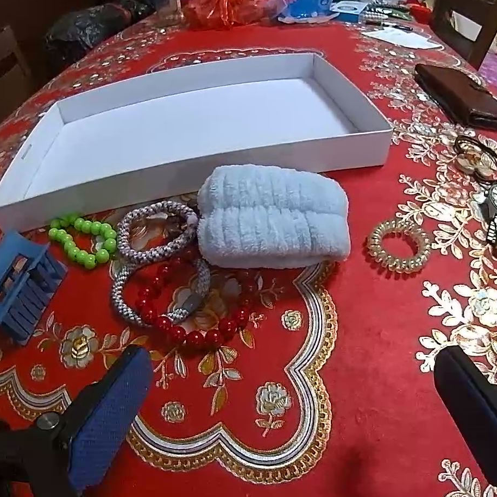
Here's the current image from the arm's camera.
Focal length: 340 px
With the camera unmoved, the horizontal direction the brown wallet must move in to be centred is left.
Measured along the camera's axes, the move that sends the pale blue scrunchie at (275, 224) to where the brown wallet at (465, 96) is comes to 22.4 cm to the right, 17.9 cm up and 18.0 cm forward.
